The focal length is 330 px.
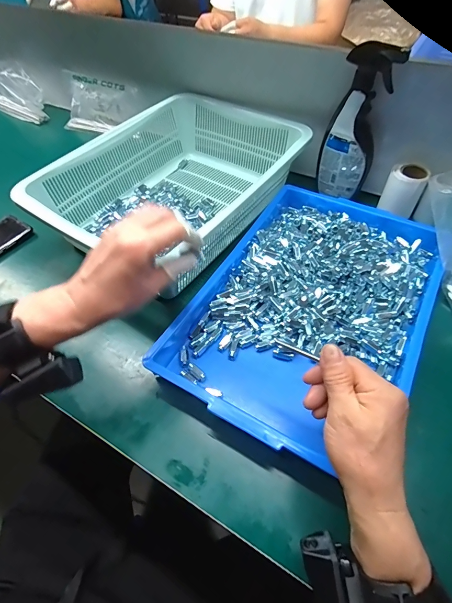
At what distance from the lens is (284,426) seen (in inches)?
15.65

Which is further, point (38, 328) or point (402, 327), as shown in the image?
point (402, 327)

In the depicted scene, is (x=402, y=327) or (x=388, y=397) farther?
(x=402, y=327)

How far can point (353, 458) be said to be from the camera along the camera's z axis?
26.1cm

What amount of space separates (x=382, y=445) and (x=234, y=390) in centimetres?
20.4

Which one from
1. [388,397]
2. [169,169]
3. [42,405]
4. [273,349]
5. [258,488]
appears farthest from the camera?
[42,405]

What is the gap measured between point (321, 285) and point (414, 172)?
10.60 inches

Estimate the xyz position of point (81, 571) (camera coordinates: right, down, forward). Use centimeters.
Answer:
(-17.9, 33.6, 41.6)

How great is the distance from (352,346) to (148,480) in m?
0.85

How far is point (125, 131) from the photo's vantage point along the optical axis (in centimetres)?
62.8

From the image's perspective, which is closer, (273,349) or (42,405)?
(273,349)

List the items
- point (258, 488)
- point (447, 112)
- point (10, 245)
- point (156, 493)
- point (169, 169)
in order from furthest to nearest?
point (156, 493)
point (169, 169)
point (10, 245)
point (447, 112)
point (258, 488)

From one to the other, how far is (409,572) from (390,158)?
22.65 inches

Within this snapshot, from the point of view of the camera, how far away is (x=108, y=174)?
627 millimetres

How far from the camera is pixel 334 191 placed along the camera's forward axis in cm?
63.2

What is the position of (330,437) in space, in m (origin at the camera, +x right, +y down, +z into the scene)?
(0.086, 0.112, 0.277)

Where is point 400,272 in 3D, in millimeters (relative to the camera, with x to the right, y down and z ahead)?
(257, -43, 493)

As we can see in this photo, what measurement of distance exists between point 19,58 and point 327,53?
0.86 meters

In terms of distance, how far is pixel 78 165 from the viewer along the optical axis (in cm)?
57.7

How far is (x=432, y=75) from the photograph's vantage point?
49.4 cm

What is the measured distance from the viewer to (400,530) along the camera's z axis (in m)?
0.24

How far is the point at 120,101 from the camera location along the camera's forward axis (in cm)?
78.1

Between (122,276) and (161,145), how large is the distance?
1.631 ft
